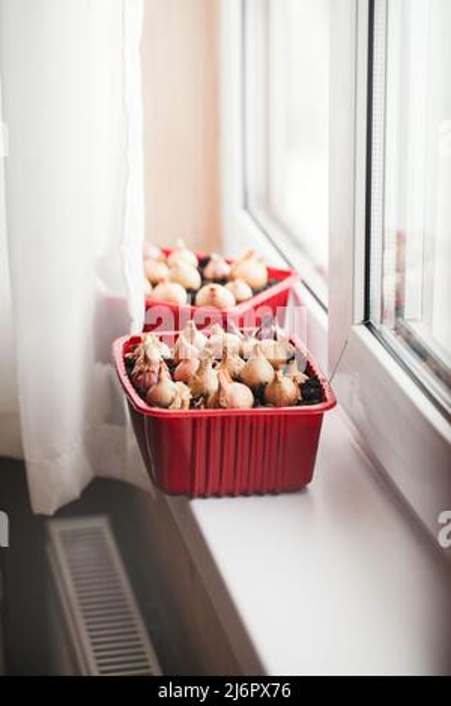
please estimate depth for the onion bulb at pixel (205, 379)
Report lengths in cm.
149 centimeters
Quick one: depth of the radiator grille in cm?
181 centimeters
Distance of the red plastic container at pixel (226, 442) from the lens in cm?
147 centimeters
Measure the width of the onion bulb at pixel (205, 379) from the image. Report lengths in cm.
2 centimeters
